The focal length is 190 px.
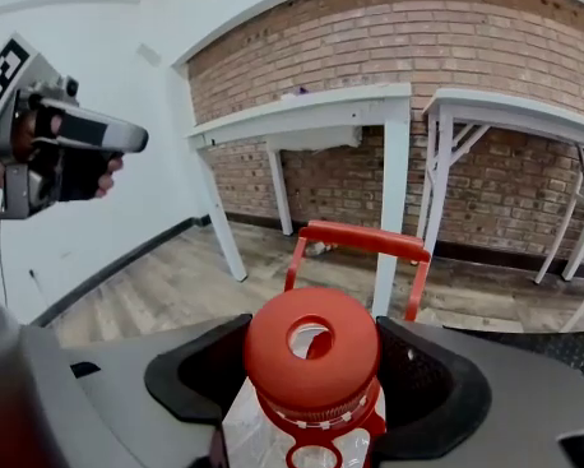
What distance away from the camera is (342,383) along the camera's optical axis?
6.4 cm

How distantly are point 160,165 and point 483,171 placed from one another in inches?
84.41

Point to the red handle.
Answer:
(355, 239)

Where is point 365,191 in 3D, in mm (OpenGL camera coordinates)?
(400, 231, -994)

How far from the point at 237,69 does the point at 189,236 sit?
1.357 m

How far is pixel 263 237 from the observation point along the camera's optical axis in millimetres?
1418

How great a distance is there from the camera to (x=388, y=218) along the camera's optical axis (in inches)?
16.74

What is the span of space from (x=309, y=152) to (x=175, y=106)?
1260 mm

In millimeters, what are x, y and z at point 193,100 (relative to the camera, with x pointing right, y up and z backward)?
(-861, 1113, -1358)

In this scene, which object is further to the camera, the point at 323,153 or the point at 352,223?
the point at 352,223

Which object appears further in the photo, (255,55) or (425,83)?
(255,55)

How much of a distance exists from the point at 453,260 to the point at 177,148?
216.8cm

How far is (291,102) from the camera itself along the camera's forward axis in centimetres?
39.0

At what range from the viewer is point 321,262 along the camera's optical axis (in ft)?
3.516

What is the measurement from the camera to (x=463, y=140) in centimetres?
60.2

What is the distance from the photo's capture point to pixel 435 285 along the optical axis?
2.480ft

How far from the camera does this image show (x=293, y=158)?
1131mm

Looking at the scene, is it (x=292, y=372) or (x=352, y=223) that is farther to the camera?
(x=352, y=223)
